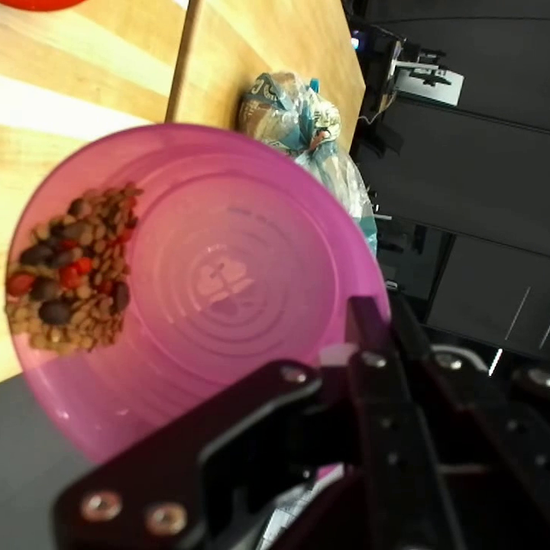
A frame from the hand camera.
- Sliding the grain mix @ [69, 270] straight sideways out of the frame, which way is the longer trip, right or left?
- right
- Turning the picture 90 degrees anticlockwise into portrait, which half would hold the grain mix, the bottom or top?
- bottom
